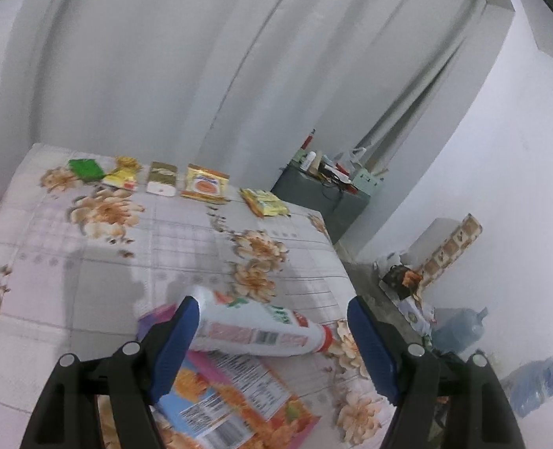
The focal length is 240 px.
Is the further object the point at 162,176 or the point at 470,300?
the point at 470,300

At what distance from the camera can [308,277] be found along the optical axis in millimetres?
428

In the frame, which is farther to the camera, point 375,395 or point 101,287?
point 375,395

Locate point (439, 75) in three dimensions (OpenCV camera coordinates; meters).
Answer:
(1.060, -0.991, 1.082)

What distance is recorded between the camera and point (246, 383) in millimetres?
213

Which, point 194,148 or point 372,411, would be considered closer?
point 372,411

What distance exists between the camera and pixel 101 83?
606mm

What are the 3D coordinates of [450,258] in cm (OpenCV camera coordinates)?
(116.1, 20.3, 130.2)

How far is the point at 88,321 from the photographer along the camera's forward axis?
0.182 meters

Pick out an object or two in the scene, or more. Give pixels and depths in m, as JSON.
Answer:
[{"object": "white plastic bottle", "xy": [258, 326], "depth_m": 0.217}, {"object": "grey cabinet", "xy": [321, 200], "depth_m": 1.221}, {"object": "floral sheet", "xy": [73, 271], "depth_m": 0.210}]

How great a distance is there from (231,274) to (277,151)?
2.823ft

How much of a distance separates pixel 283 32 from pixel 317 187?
73.3cm

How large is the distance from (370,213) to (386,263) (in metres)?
0.426

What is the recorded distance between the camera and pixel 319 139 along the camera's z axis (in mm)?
1298

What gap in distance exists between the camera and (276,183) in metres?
1.235

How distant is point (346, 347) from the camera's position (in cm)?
33.6

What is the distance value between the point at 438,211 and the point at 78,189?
199.5cm

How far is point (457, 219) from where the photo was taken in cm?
147.9
